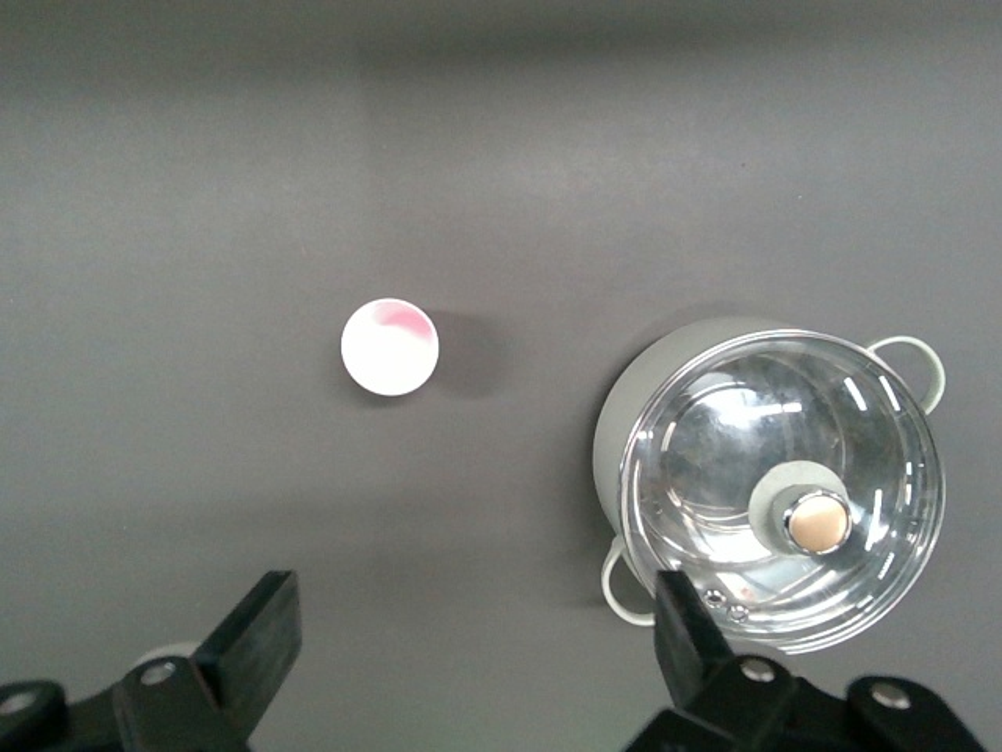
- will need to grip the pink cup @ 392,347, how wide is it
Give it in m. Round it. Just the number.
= 0.08
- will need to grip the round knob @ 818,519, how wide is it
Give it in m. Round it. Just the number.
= 0.04
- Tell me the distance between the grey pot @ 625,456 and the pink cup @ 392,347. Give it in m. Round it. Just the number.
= 0.21
